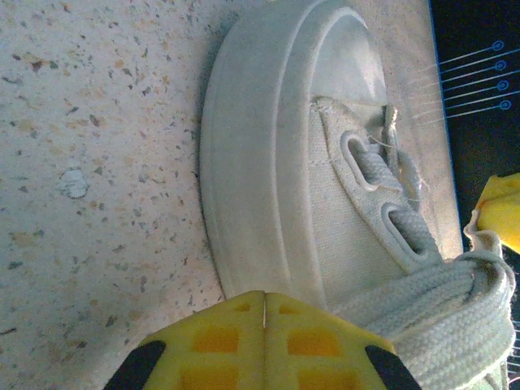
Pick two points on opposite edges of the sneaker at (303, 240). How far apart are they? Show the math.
Physical size ~ 8.7 cm
Endpoints: (224, 288), (417, 174)
Size in pixels = sqrt((417 - 224)**2 + (288 - 174)**2) = 224 px
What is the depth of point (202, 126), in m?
0.116
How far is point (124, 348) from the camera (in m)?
0.094
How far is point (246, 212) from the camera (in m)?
0.105
